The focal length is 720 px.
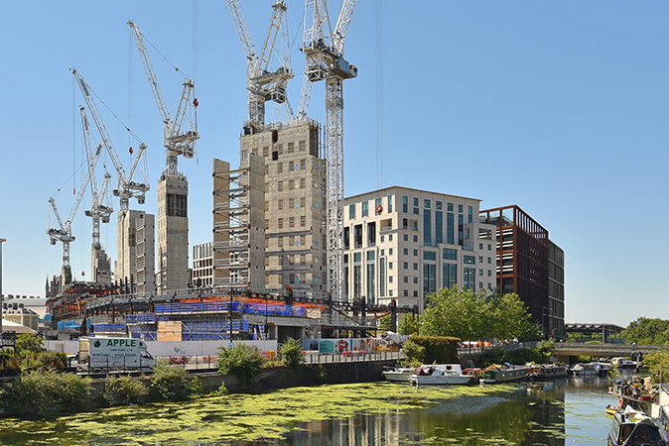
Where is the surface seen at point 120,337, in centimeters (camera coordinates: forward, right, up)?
(5994, -1811, -972)

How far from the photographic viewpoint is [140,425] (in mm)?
42997

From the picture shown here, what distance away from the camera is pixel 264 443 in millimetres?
38525

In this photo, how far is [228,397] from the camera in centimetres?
5886

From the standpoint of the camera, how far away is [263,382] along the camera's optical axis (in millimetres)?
66456

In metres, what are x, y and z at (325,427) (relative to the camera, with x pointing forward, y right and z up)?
(45.50, -0.64, -12.84)

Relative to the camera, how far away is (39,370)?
48.2 m

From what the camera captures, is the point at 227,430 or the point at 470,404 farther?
the point at 470,404

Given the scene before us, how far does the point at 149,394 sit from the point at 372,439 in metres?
19.9

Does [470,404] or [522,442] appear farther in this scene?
[470,404]

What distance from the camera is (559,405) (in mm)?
63753

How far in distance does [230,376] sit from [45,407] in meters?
20.3

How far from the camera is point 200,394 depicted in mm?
57902

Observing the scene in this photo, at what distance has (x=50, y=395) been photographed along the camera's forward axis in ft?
151

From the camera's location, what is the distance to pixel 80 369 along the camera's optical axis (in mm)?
54182

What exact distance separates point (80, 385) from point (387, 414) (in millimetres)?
21941

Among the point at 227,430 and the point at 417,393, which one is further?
the point at 417,393

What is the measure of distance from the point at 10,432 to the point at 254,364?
27323 millimetres

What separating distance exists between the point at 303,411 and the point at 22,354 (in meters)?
22.8

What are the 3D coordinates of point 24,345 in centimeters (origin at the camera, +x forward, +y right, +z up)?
(6668, -2946, -1168)

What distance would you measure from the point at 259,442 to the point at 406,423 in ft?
43.9

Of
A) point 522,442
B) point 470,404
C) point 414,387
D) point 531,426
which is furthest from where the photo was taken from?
point 414,387

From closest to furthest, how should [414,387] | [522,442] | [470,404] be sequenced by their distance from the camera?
[522,442]
[470,404]
[414,387]
